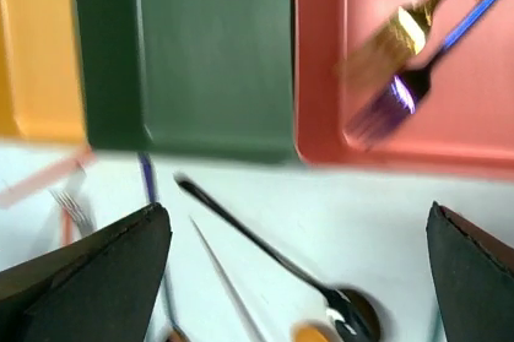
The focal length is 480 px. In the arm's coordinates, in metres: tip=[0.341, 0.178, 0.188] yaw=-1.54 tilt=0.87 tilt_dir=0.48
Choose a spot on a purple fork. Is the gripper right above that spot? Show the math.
Purple fork: pixel (404, 95)
Going straight down, the gripper lands at: (430, 159)
Error right in the picture ≈ -0.020 m
Error up in the picture ≈ 0.039 m
Picture right, in the arm's axes = (cos(yaw), sin(yaw)) = (cos(-1.54), sin(-1.54)) = (0.031, -1.000)
Picture up, in the arm's axes = (-sin(yaw), cos(yaw)) = (1.000, 0.031)
Move = error right × picture right + error up × picture up = -0.020 × (0.031, -1.000) + 0.039 × (1.000, 0.031) = (0.038, 0.021) m
Goal = tip + move = (0.341, 0.178) + (0.038, 0.021) = (0.379, 0.199) m
Distance to move = √(0.038² + 0.021²) = 0.043 m
Lined up (within 0.02 m)? 0.043 ≥ 0.02, so no
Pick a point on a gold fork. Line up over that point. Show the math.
Gold fork: pixel (400, 37)
Going straight down, the gripper lands at: (430, 159)
Error right in the picture ≈ -0.024 m
Error up in the picture ≈ 0.075 m
Picture right, in the arm's axes = (cos(yaw), sin(yaw)) = (cos(-1.54), sin(-1.54)) = (0.031, -1.000)
Picture up, in the arm's axes = (-sin(yaw), cos(yaw)) = (1.000, 0.031)
Move = error right × picture right + error up × picture up = -0.024 × (0.031, -1.000) + 0.075 × (1.000, 0.031) = (0.074, 0.026) m
Goal = tip + move = (0.341, 0.178) + (0.074, 0.026) = (0.415, 0.204) m
Distance to move = √(0.074² + 0.026²) = 0.078 m
Lined up before the move (within 0.02 m)? 0.078 ≥ 0.02, so no
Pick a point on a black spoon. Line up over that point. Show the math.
Black spoon: pixel (351, 313)
Going straight down, the gripper lands at: (430, 159)
Error right in the picture ≈ -0.051 m
Error up in the picture ≈ -0.110 m
Picture right, in the arm's axes = (cos(yaw), sin(yaw)) = (cos(-1.54), sin(-1.54)) = (0.031, -1.000)
Picture up, in the arm's axes = (-sin(yaw), cos(yaw)) = (1.000, 0.031)
Move = error right × picture right + error up × picture up = -0.051 × (0.031, -1.000) + (-0.110) × (1.000, 0.031) = (-0.112, 0.048) m
Goal = tip + move = (0.341, 0.178) + (-0.112, 0.048) = (0.229, 0.226) m
Distance to move = √((-0.112)² + 0.048²) = 0.122 m
Lined up before the move (within 0.02 m)? 0.122 ≥ 0.02, so no
